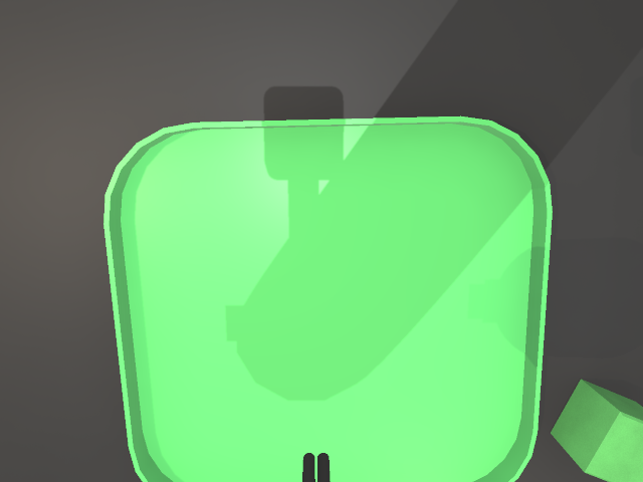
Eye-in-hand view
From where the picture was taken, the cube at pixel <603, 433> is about twenty-eight centimetres away.
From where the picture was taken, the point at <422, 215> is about twenty-nine centimetres away.
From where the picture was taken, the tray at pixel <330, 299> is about thirty centimetres away.
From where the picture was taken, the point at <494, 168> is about twenty-nine centimetres away.
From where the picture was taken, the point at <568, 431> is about thirty-one centimetres away.
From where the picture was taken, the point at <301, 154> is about twenty-eight centimetres away.
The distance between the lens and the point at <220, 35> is twenty-seven centimetres.
